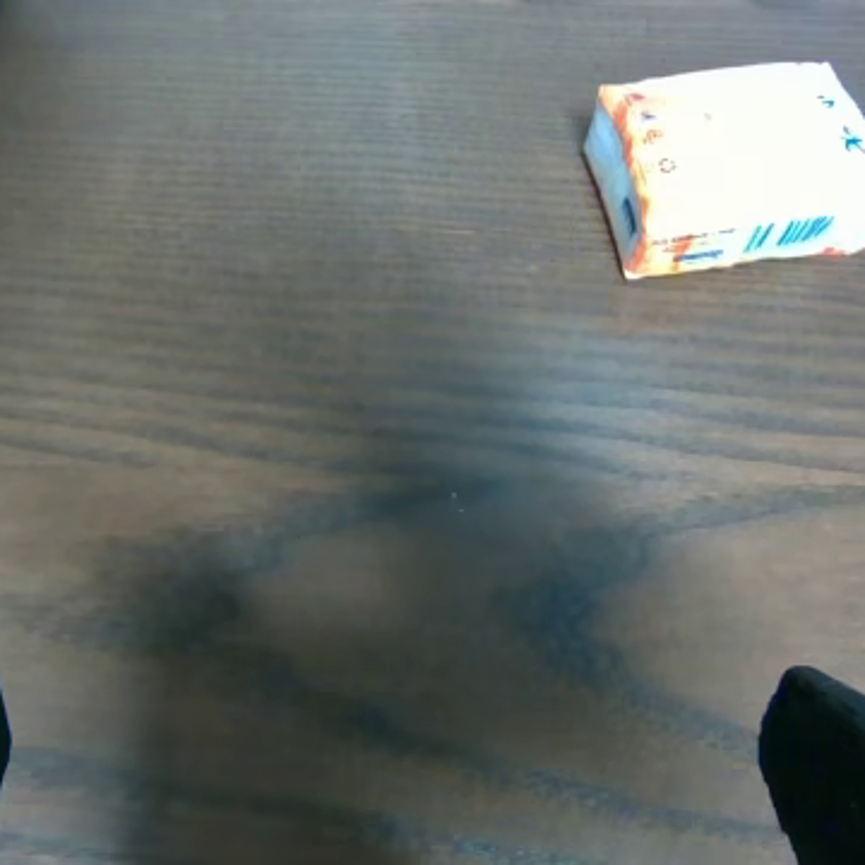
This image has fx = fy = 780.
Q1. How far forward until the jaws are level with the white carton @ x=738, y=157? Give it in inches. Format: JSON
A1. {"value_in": 5.9}

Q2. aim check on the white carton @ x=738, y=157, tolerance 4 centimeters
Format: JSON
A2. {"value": false}

